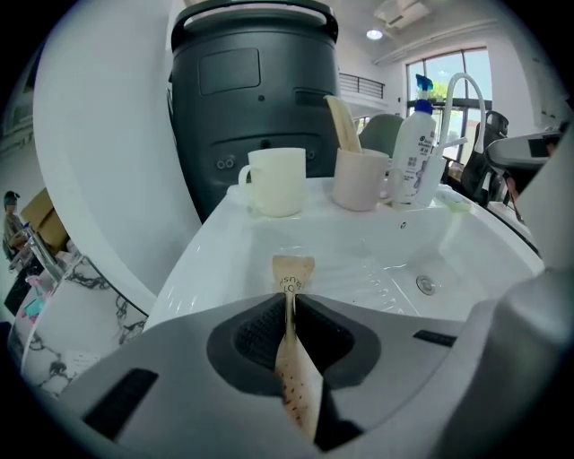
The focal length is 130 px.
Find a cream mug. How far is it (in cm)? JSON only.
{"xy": [279, 182], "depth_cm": 17.7}
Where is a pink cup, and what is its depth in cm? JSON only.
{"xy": [360, 180], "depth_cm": 18.4}
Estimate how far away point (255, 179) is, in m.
0.18
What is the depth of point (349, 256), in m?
0.23
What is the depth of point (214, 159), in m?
0.32
